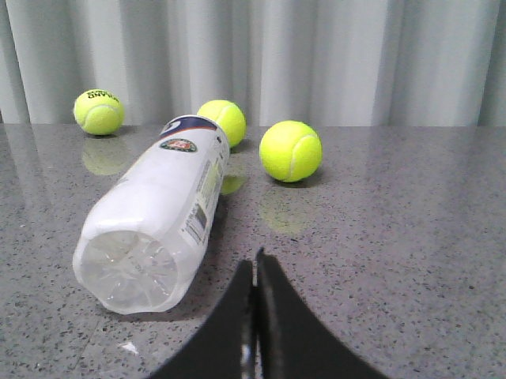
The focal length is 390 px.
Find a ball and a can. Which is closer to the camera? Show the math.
Ball: pixel (290, 150), depth ≈ 39.1 cm
Can: pixel (162, 213), depth ≈ 21.9 cm
Comparison: 21.9 < 39.1
Answer: can
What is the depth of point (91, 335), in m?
0.223
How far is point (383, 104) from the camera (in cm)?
65.4
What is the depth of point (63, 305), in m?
0.246
